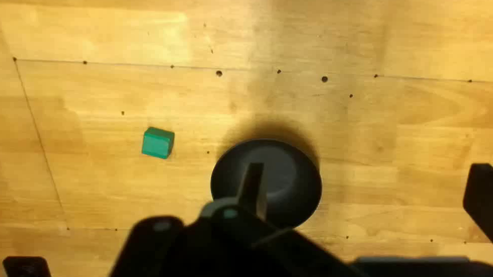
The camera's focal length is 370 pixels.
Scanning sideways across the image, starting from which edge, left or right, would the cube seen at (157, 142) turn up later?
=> right
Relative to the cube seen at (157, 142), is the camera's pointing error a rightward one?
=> yes
